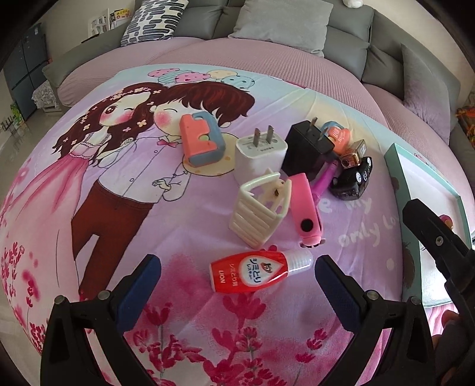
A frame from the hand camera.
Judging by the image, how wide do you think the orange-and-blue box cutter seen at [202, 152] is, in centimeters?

4.1 cm

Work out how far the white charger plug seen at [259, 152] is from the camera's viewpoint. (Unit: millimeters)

138 mm

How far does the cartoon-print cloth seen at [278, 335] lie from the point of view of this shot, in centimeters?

10.5 cm

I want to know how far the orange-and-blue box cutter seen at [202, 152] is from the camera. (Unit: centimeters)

16.4 cm

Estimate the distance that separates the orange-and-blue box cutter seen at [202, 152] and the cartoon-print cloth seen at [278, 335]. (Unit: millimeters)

168 mm

